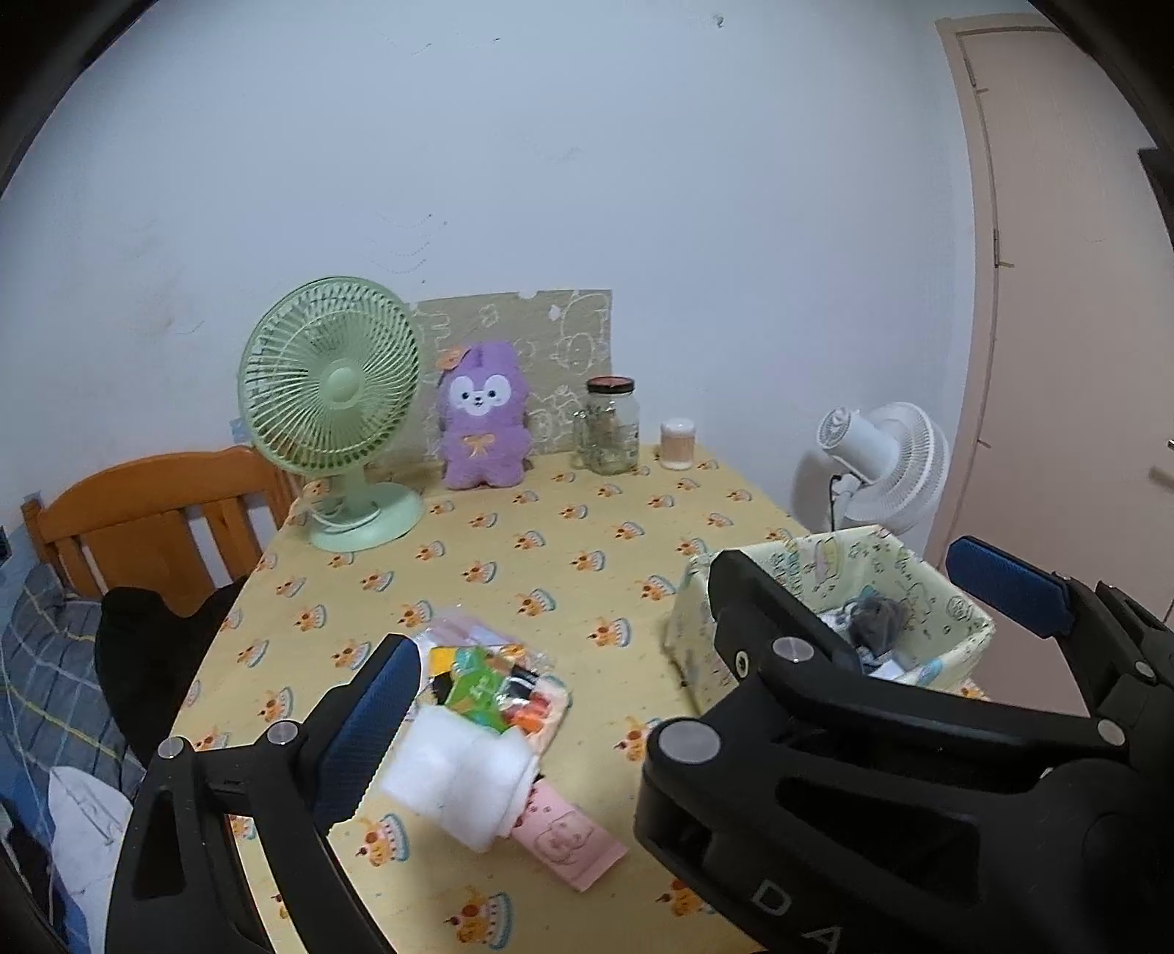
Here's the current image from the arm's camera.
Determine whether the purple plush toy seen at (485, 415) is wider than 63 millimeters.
Yes
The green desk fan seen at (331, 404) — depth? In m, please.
0.393
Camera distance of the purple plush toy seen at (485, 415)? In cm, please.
62.8
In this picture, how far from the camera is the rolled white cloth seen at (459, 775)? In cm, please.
22.7
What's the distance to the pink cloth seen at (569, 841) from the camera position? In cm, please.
21.0
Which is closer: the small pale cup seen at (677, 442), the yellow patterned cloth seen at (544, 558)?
yellow patterned cloth
